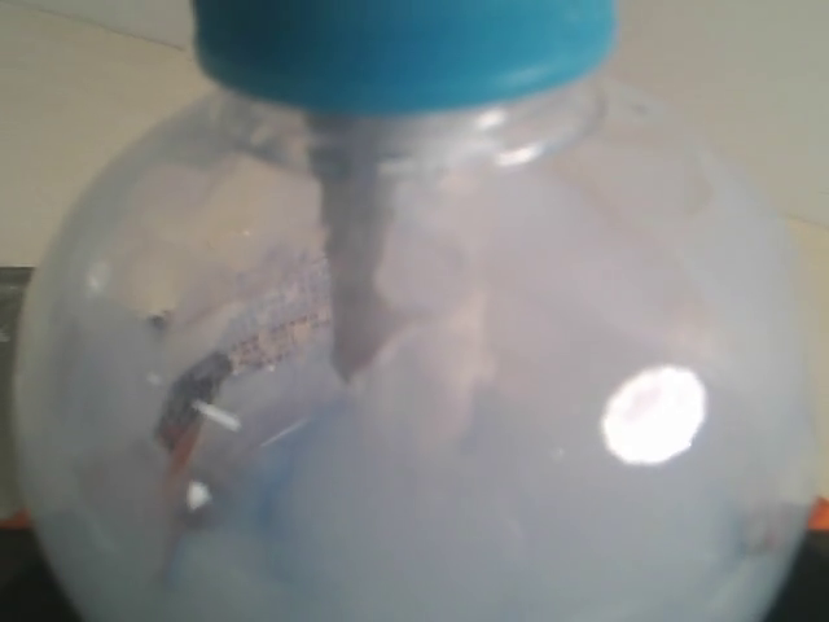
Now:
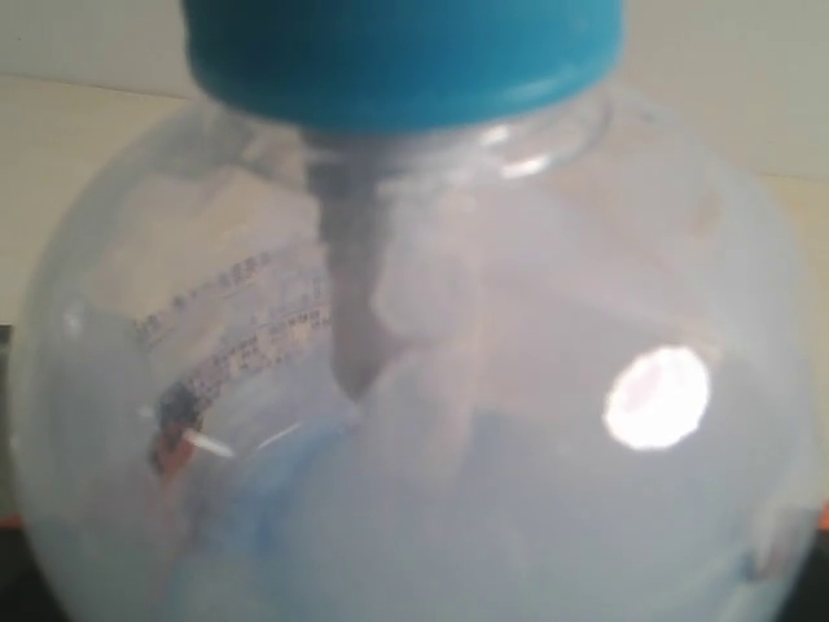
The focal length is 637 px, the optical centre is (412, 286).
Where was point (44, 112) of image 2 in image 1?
[97, 71]
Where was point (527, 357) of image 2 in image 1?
[552, 376]
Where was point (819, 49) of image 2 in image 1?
out of view
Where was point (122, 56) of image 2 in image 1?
[180, 26]
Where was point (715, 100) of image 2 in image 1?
[761, 147]
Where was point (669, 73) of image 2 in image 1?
[719, 114]
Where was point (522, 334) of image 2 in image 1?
[549, 353]
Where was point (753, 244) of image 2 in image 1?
[781, 294]
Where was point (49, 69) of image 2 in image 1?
[106, 29]
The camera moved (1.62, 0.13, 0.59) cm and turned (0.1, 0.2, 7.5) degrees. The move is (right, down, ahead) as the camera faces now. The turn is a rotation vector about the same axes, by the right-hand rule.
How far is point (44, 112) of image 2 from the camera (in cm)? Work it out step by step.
Match in image 1: (97, 71)
Lens distortion: small
Without the rotation = (97, 71) rotated by (-0.1, -0.2, -7.5) degrees = (69, 115)
Disparity in x = 69 − 44 = 25 px
Pixels from centre = 69 − 412 = -343 px
Depth = (focal length × move right − pixels from centre × move ahead) ÷ disparity = (637 × 1.62 − (-343) × 0.59) ÷ 25 = (1031.94 − (-202.37)) ÷ 25 = 1234.31 ÷ 25 = 49.4 cm
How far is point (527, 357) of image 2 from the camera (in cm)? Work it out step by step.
Match in image 1: (552, 376)
Lens distortion: small
Without the rotation = (552, 376) rotated by (-0.1, -0.2, -7.5) degrees = (560, 358)
Disparity in x = 560 − 527 = 33 px
Pixels from centre = 560 − 412 = 148 px
Depth = (focal length × move right − pixels from centre × move ahead) ÷ disparity = (637 × 1.62 − 148 × 0.59) ÷ 33 = (1031.94 − 87.32) ÷ 33 = 944.62 ÷ 33 = 28.6 cm
